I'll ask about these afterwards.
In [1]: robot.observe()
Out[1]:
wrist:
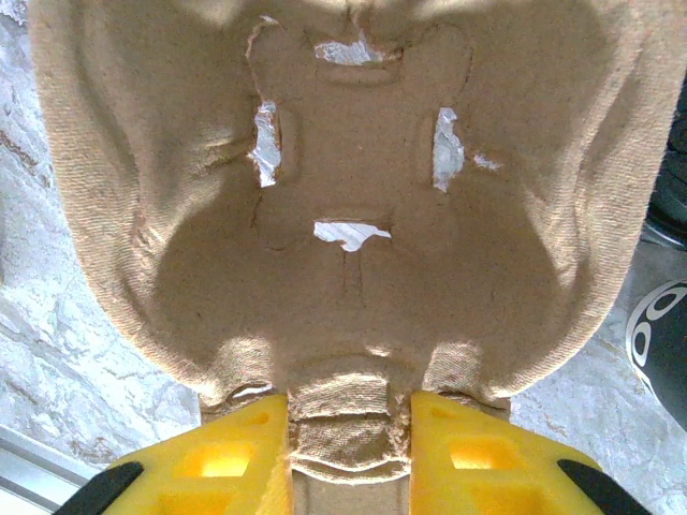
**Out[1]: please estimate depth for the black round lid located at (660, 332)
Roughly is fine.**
174 mm

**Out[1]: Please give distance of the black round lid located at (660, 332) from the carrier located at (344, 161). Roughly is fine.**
162 mm

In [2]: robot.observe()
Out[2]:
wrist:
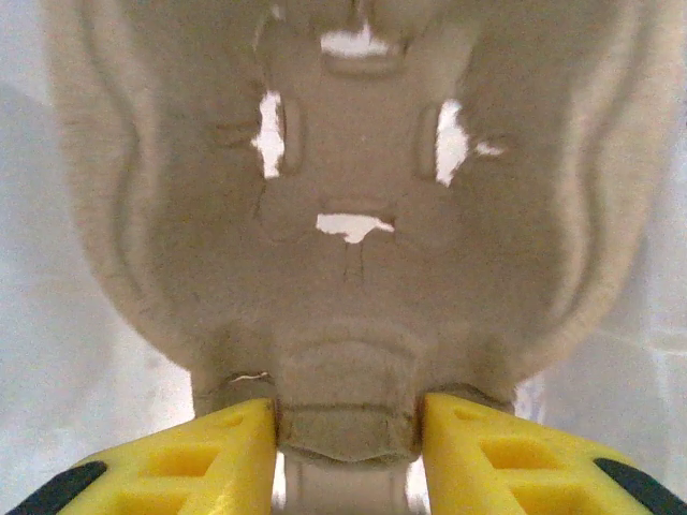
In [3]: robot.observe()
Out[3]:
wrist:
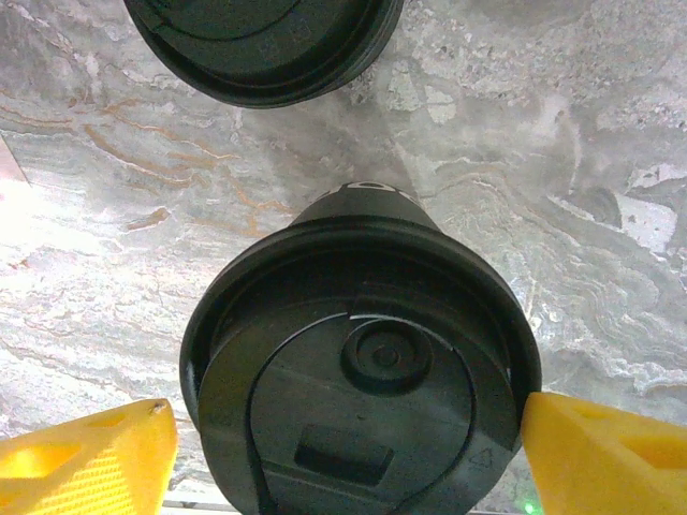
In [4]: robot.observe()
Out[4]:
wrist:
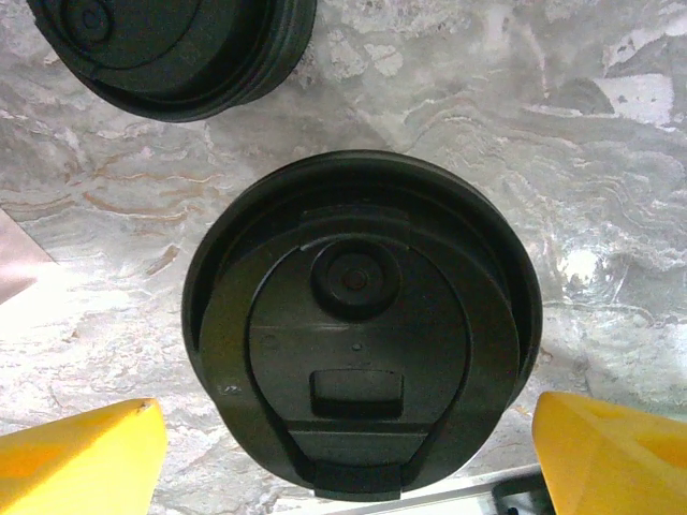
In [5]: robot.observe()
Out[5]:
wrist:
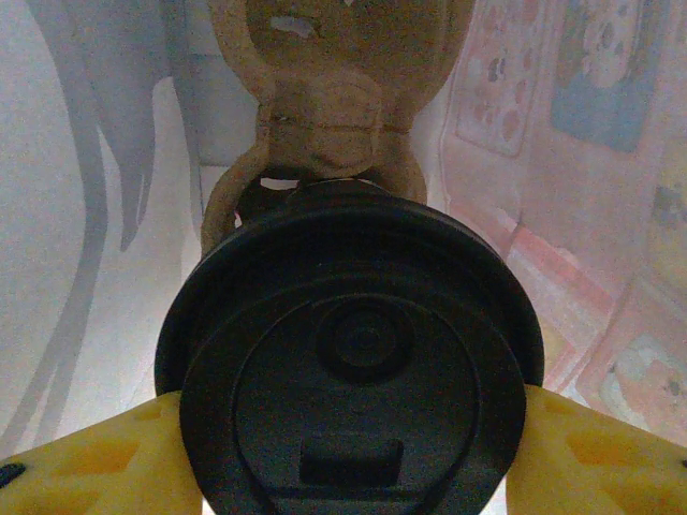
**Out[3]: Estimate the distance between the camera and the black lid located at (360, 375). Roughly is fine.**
90 mm

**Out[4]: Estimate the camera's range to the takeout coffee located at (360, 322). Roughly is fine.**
91 mm

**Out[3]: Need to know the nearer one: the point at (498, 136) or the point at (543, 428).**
The point at (543, 428)

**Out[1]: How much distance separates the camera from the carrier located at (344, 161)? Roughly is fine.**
98 mm

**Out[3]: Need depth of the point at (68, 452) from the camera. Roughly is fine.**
70 mm

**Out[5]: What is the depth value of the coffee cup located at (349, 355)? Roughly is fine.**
73 mm

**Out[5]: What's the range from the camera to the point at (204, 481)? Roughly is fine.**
70 mm

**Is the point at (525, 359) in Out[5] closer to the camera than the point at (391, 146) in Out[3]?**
Yep

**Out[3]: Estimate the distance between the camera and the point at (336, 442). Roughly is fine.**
95 mm

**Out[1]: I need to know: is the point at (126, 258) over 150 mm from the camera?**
Nope

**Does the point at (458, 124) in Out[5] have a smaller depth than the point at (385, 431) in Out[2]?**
Nope

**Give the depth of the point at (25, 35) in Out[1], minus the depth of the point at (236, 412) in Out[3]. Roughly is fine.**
166 mm

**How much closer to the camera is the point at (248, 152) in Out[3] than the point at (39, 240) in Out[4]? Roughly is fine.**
29 mm

